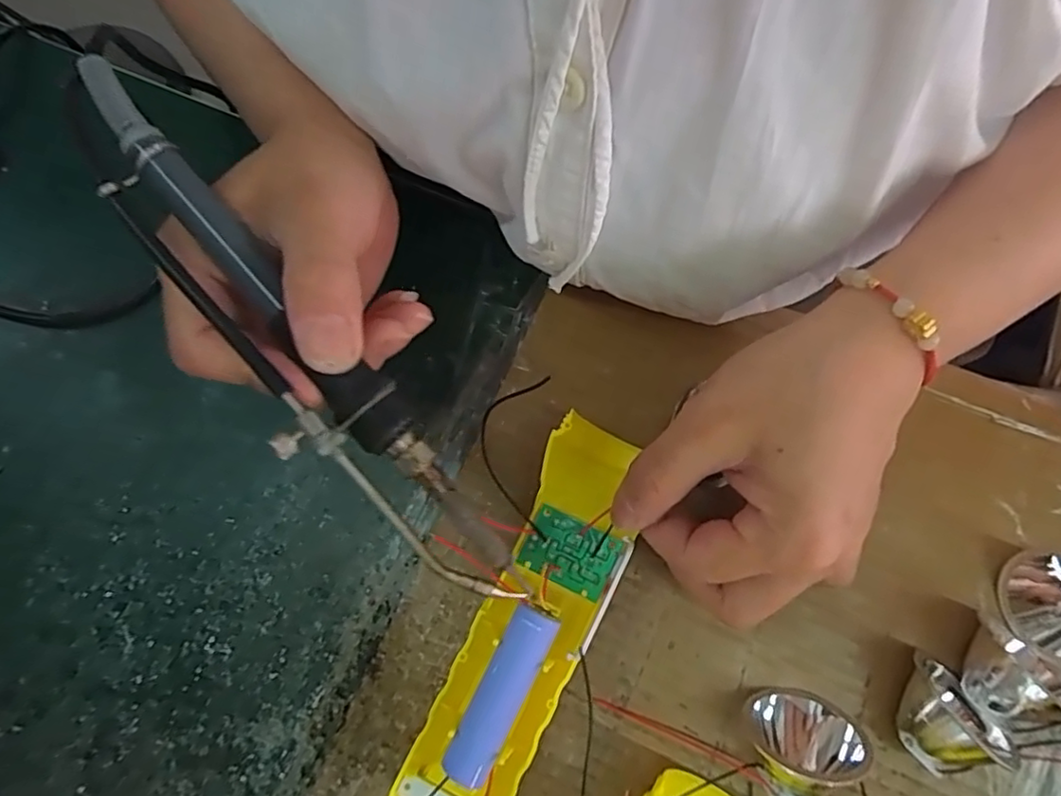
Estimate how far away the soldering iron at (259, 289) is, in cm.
19.1
